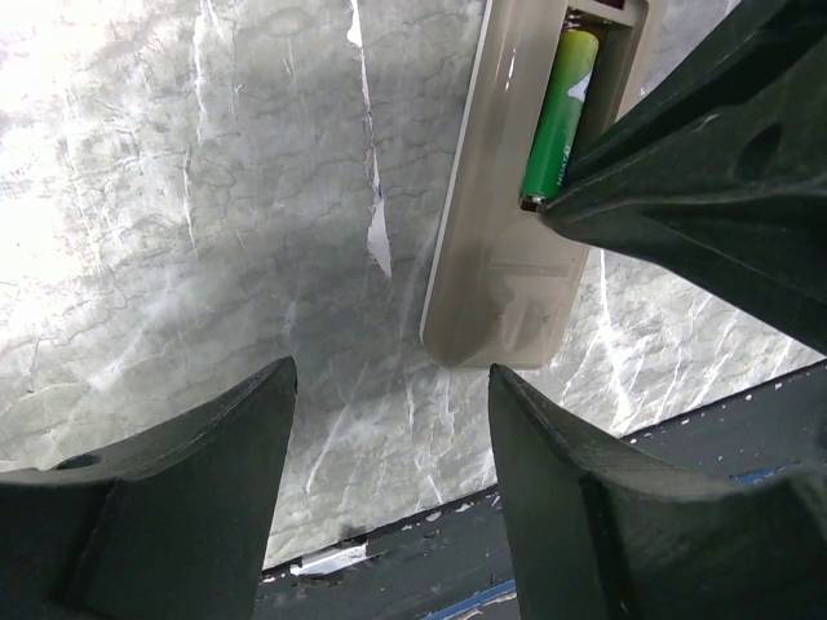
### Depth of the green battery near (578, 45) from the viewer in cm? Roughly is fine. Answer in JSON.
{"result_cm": 13}

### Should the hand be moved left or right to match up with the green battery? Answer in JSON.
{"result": "right"}

